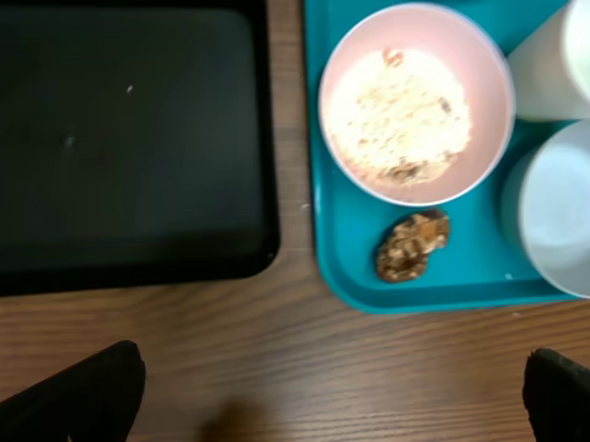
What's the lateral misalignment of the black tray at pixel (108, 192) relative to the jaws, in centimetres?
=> left by 14.8
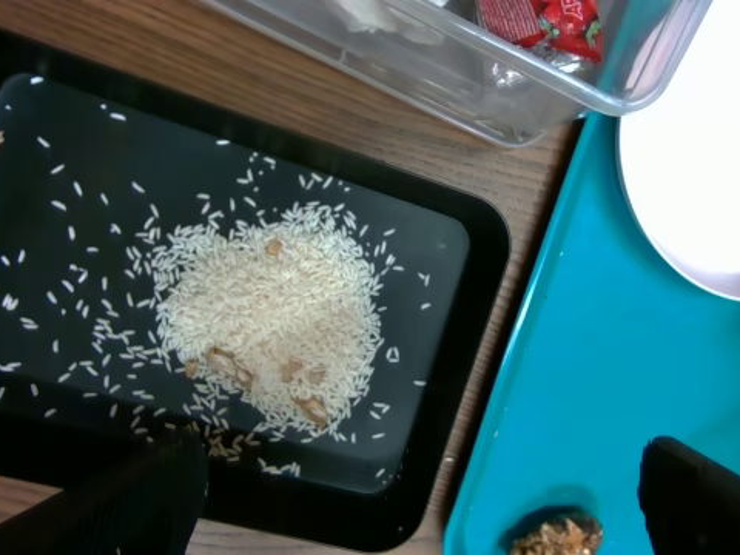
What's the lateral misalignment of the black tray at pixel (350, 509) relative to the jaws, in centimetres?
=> left by 4.1
